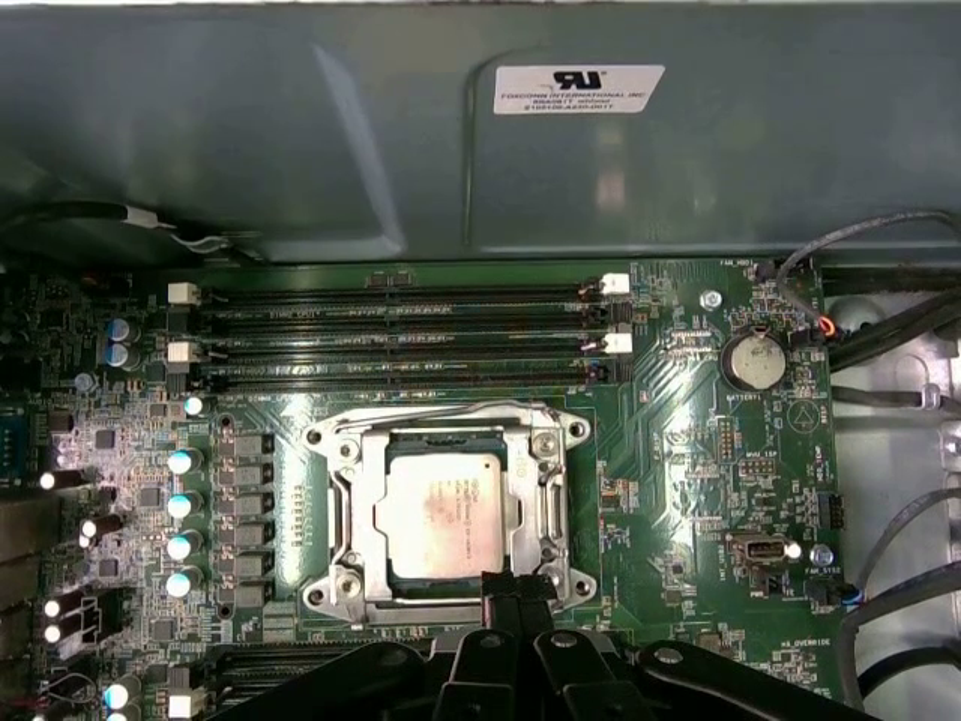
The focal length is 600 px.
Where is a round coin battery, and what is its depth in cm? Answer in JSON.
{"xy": [754, 361], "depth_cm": 21.3}
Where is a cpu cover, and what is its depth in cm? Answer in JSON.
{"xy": [361, 526], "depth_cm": 20.4}
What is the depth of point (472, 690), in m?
0.090
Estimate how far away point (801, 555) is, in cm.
21.3
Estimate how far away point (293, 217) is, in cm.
18.4
